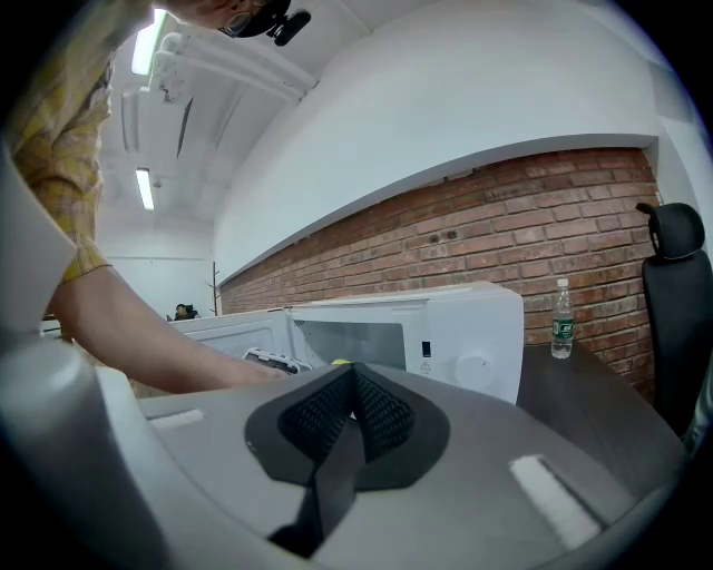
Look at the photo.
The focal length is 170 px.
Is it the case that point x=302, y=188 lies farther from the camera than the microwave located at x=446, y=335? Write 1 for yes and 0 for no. 1
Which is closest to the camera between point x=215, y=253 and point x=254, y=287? Point x=254, y=287
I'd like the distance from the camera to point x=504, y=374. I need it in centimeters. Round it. 11 centimetres
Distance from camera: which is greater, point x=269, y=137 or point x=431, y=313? Point x=269, y=137
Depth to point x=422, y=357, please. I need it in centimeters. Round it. 20 centimetres
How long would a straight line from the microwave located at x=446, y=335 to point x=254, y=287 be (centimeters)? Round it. 201 centimetres
